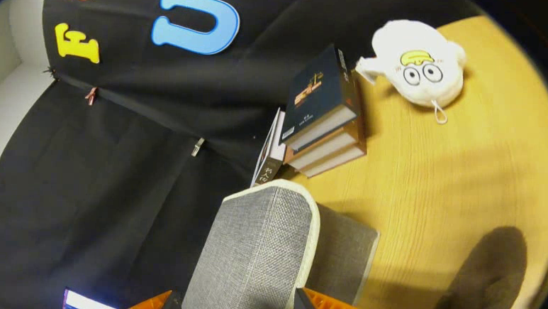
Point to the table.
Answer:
[459, 175]

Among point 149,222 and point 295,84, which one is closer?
point 295,84

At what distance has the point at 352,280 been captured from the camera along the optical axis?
243 millimetres

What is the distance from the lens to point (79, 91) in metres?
1.00

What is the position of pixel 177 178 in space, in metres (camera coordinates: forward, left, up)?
(1.090, 0.481, -0.127)

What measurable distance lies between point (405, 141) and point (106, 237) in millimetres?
1248

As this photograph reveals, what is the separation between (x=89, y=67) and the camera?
84.2cm

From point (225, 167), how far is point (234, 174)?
0.202 ft

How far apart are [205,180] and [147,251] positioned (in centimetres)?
51.5

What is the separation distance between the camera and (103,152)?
981mm

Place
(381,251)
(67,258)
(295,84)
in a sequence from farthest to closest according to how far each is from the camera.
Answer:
(67,258)
(295,84)
(381,251)

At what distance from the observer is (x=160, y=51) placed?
29.65 inches

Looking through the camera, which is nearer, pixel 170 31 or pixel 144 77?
pixel 170 31

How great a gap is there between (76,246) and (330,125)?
4.155ft

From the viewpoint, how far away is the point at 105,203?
2.987 feet

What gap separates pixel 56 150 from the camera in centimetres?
86.5

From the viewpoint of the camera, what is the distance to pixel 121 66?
2.730 ft

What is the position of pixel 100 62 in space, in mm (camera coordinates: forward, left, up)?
(809, 782, 575)

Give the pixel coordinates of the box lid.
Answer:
(247, 283)
